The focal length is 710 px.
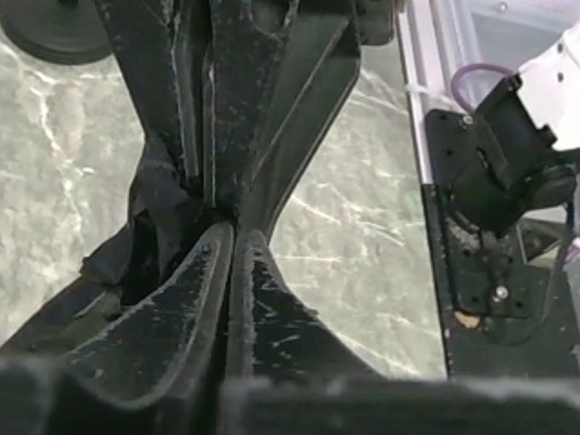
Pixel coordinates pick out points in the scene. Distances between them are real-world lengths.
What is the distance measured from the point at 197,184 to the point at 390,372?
0.410 meters

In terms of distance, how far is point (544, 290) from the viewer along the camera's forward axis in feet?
1.966

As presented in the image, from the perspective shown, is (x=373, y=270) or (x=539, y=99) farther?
(x=373, y=270)

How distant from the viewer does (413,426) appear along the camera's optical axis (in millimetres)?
33

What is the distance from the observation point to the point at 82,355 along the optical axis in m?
0.082

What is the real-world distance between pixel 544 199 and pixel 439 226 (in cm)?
10.0

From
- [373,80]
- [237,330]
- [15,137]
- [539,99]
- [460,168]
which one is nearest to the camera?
[237,330]

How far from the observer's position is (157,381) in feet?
0.242

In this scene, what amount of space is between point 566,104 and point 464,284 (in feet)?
0.560

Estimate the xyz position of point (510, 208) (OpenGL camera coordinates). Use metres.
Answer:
(0.175, 0.008, -0.573)

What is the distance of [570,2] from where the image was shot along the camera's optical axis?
0.815 metres

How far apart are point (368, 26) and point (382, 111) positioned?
1.589 ft

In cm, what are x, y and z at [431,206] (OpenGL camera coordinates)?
(12.1, 1.0, -61.3)

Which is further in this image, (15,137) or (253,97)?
(15,137)

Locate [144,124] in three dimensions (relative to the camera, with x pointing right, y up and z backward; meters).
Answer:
(-0.030, 0.019, -0.147)

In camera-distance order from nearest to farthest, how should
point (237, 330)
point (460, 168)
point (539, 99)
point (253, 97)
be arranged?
point (237, 330)
point (253, 97)
point (539, 99)
point (460, 168)

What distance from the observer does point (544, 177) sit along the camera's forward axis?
51.1cm

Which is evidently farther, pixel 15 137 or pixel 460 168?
pixel 460 168

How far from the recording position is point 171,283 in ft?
0.360

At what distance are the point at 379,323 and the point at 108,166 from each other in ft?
0.781

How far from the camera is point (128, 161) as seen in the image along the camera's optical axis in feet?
1.800

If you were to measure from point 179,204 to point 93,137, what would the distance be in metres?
0.420

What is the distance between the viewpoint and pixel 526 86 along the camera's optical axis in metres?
0.498
